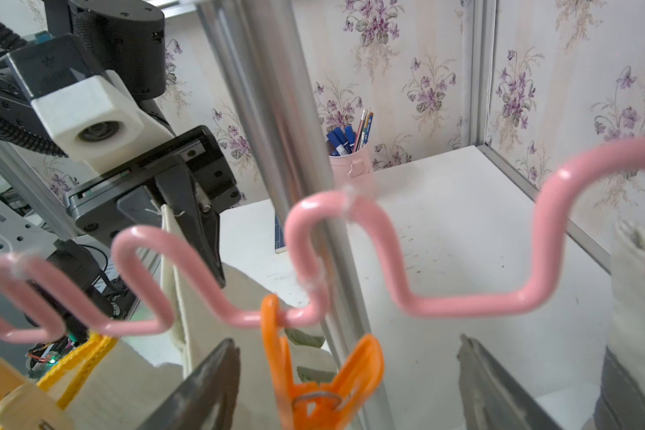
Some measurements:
Query: How far does the yellow clip @ 17,404 lie from the point of view of this shot? Use cm.
Result: The z-distance from the camera to the yellow clip @ 17,404 is 12.4cm.
Query: How far sideways must you move the gripper to be aligned with the yellow clip @ 17,404? Use cm.
Result: The horizontal offset in the image from the tool tip to the yellow clip @ 17,404 is 13.8cm to the left.
Query: Tell me the up/down offset of the yellow clip @ 17,404 relative to the end effector's line of sight in the wrist image. Use cm.
Result: Aligning the fingers with the yellow clip @ 17,404, as seen in the wrist camera, takes a vertical move of 4.4cm down.
